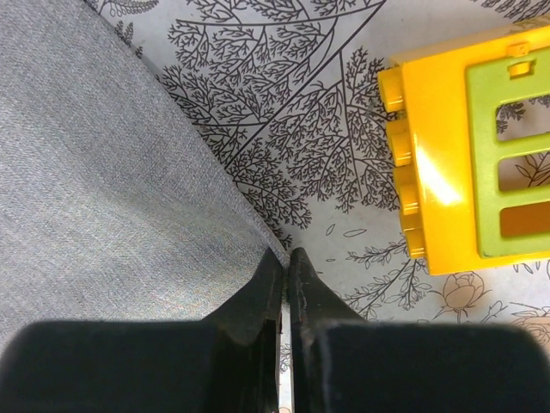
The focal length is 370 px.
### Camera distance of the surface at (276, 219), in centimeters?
15.0

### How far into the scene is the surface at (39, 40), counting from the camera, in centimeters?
13.5

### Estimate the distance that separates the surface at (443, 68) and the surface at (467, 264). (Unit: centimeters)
5.8

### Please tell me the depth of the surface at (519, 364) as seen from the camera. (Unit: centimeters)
3.0

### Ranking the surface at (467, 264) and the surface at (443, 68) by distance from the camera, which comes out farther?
surface at (467, 264)

